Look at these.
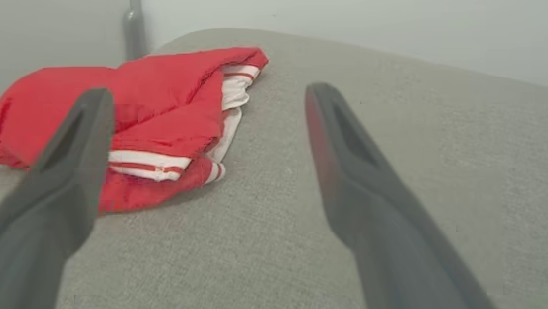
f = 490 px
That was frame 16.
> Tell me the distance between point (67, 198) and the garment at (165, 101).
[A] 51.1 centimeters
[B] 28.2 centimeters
[B] 28.2 centimeters
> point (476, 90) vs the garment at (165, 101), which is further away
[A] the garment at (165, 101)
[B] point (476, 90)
[B] point (476, 90)
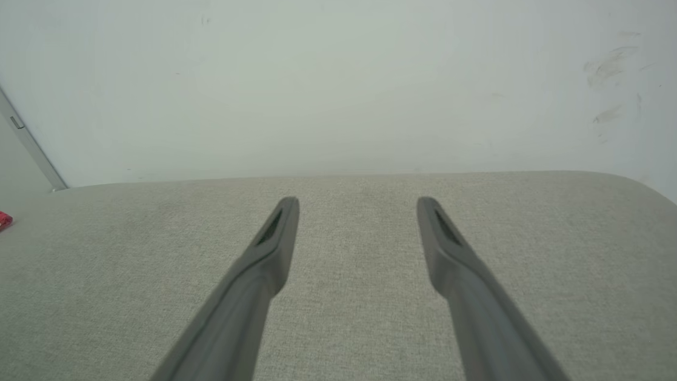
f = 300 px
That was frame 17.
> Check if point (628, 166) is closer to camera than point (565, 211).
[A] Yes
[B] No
[B] No
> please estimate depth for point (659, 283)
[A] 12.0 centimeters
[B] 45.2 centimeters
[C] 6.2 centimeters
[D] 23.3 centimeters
[D] 23.3 centimeters
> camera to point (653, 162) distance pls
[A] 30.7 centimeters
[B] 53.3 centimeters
[B] 53.3 centimeters
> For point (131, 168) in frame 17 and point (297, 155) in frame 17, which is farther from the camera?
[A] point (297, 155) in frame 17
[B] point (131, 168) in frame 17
[B] point (131, 168) in frame 17
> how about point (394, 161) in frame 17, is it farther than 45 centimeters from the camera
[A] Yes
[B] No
[A] Yes
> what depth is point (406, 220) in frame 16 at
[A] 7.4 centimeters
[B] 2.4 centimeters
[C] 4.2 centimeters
[A] 7.4 centimeters
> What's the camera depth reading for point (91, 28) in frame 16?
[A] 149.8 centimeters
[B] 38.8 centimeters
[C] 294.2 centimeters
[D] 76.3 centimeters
[D] 76.3 centimeters
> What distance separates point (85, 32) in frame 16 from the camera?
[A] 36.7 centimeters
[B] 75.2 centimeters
[B] 75.2 centimeters
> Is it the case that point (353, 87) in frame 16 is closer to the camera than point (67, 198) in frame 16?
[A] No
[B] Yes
[A] No
